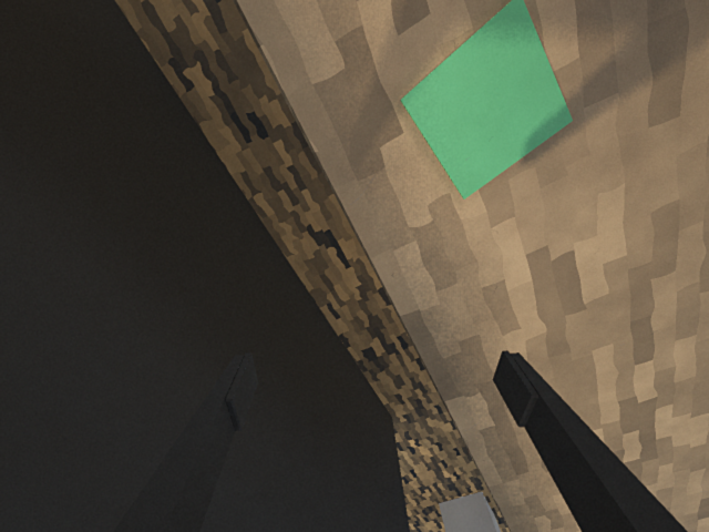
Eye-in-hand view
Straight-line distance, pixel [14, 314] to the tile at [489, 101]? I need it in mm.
approx 441 millimeters
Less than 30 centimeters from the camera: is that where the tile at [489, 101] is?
yes
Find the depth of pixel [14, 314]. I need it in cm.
Looks like 27.0 centimeters.
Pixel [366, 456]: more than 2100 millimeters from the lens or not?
no
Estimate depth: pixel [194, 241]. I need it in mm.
Estimated at 552 millimeters.
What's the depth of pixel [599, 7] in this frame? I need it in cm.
Somewhere near 14.8 centimeters.
